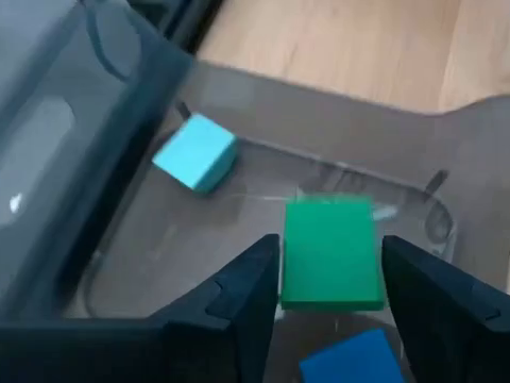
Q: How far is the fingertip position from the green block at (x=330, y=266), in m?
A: 0.011 meters
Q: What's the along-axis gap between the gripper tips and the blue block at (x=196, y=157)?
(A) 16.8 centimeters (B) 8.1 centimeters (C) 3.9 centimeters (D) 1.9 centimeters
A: (B) 8.1 centimeters
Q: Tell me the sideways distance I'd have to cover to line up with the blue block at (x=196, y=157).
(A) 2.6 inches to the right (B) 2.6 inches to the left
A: (B) 2.6 inches to the left
